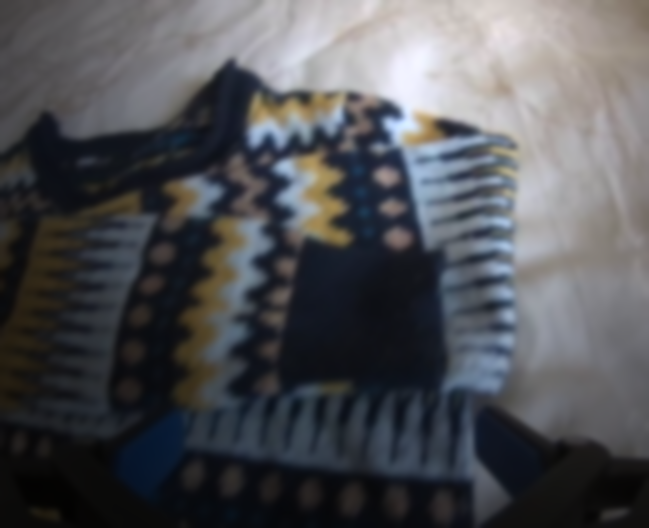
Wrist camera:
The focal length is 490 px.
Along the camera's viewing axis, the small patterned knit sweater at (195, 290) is 0.217 metres out.
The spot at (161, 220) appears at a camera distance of 0.239 metres.
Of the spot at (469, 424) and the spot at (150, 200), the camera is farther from the spot at (150, 200).
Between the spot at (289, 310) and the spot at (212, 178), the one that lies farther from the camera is the spot at (212, 178).
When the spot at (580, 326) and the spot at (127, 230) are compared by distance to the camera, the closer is the spot at (580, 326).
